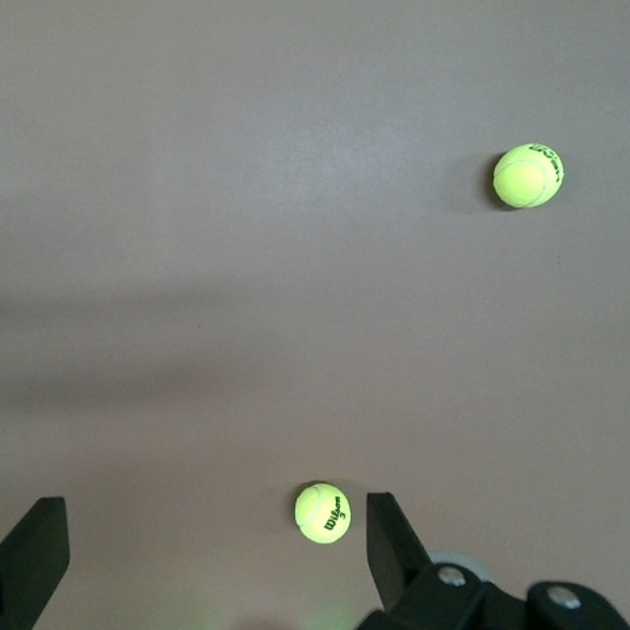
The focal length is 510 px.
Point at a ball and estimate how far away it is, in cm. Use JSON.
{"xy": [529, 171], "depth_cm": 52.2}
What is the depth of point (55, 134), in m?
0.562
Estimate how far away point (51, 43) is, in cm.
54.3
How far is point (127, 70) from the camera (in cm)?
54.8
